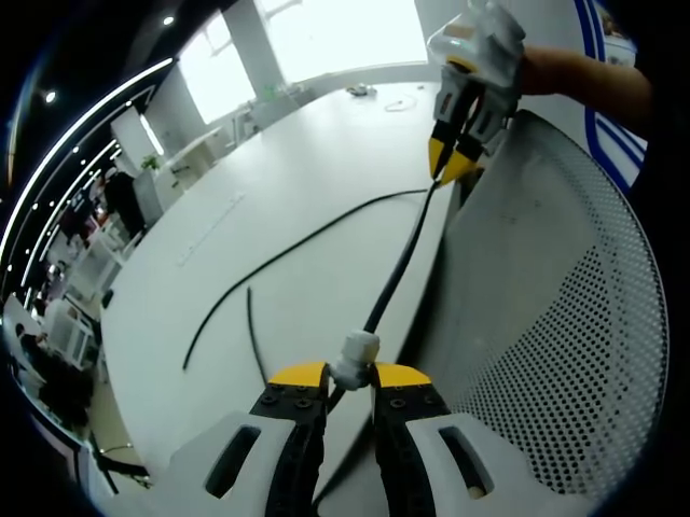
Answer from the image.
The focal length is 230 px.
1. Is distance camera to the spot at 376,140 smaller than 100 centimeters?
Yes.
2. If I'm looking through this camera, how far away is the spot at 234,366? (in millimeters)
Around 286 millimeters.
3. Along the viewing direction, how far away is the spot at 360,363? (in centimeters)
Around 10.8 centimeters.
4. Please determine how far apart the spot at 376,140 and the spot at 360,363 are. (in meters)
Around 0.685 meters.
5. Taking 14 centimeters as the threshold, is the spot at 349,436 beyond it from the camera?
Yes.
